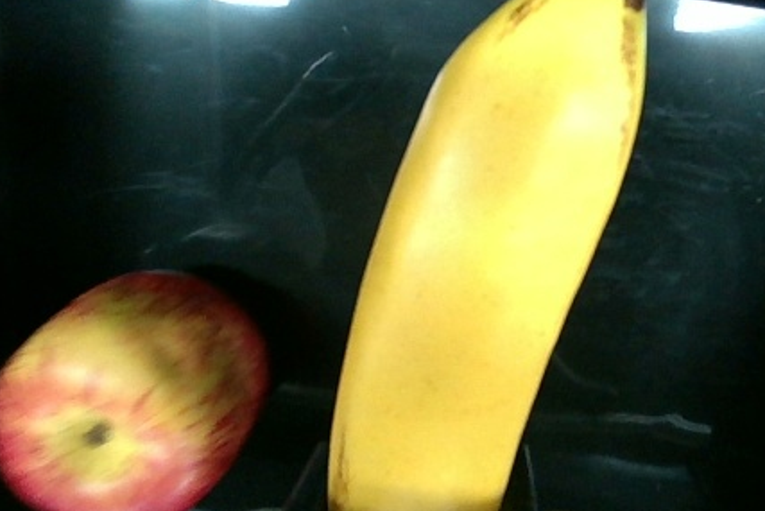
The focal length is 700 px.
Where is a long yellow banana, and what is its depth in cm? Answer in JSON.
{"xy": [477, 327], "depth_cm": 11.2}
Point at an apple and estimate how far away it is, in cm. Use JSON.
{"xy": [126, 402], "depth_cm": 18.3}
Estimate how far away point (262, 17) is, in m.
0.220
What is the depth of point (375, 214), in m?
0.235
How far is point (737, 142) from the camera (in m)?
0.221
